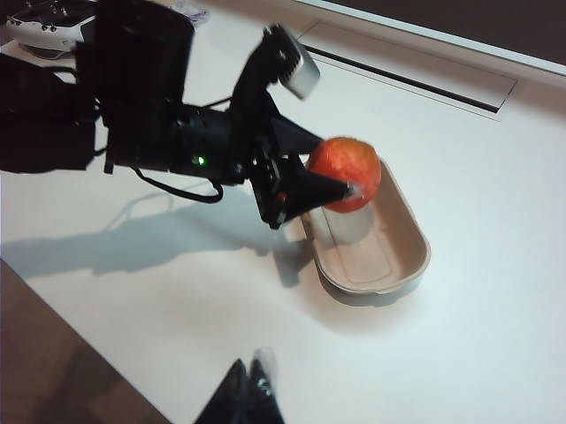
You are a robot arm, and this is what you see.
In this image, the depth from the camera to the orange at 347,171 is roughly 35.8 cm.
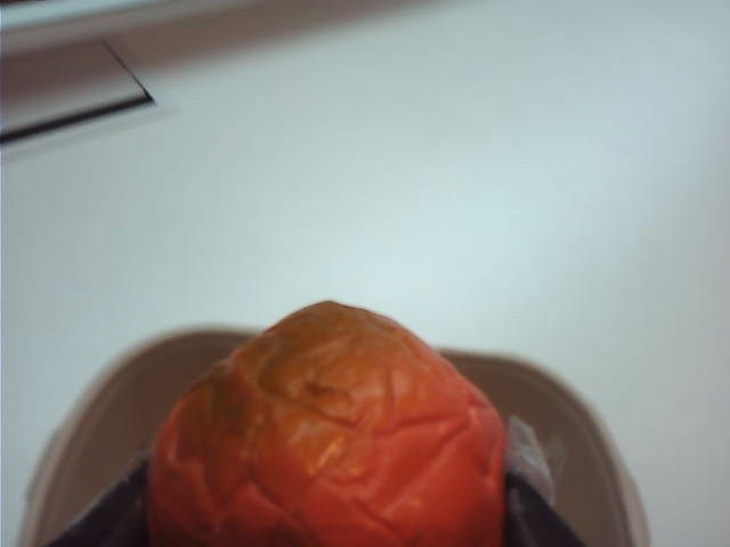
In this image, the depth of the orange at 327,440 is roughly 7.9 cm.
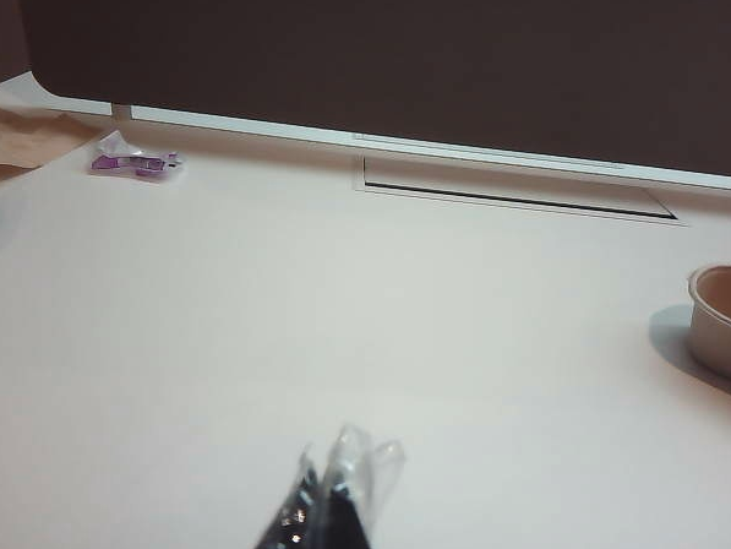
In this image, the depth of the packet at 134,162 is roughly 57.9 cm.
